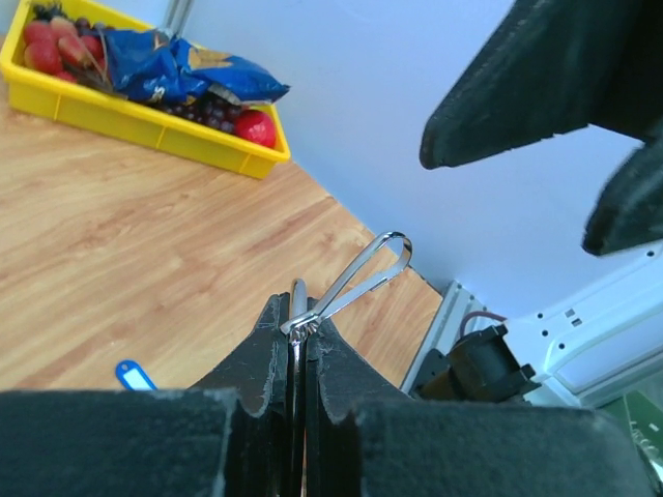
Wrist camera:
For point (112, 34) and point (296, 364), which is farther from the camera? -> point (112, 34)
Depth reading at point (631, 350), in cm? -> 74.5 cm
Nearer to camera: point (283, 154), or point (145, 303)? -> point (145, 303)
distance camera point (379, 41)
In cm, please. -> 72.5 cm
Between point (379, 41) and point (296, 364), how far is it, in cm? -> 73.2 cm
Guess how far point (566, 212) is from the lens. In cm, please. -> 70.8 cm
